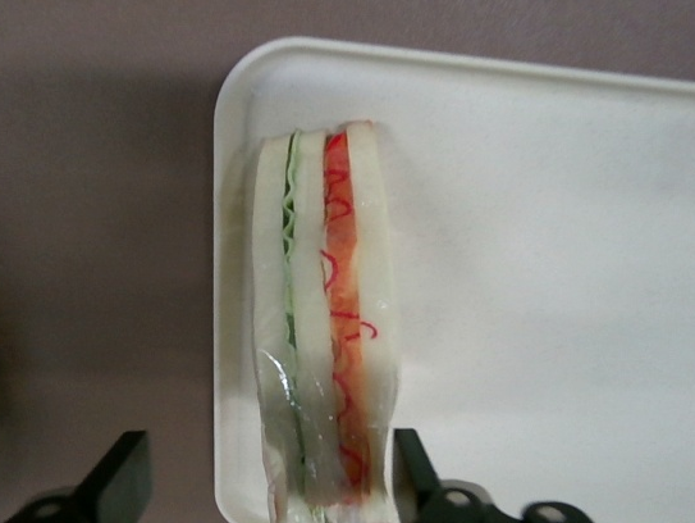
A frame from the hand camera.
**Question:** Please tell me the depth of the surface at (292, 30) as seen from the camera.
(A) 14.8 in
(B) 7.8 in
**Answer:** B

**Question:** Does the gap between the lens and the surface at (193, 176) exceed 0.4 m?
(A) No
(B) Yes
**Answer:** A

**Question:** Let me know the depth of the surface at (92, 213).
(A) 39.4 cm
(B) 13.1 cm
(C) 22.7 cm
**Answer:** C

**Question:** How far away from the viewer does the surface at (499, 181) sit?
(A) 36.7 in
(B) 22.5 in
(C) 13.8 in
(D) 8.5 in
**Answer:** D

